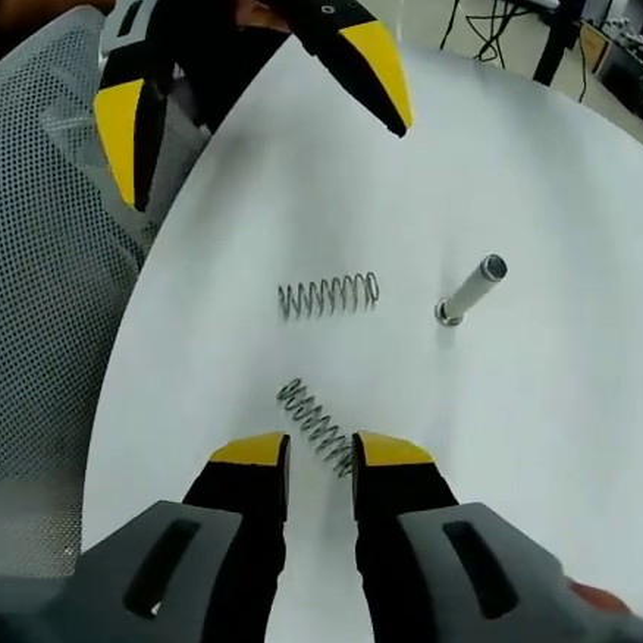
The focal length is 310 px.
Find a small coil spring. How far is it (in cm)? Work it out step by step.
Location: (348, 291)
Edges: (279, 302), (379, 288)
Size in the image = √((379 − 279)² + (302 − 288)²) = 101 px
Real size ≈ 5.5 cm
Depth = focal length × real size ÷ size in the image = 310 × 5.5 ÷ 101 = 16.9 cm
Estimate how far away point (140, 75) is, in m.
0.075
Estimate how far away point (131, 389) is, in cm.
15.1
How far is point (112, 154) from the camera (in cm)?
8.1
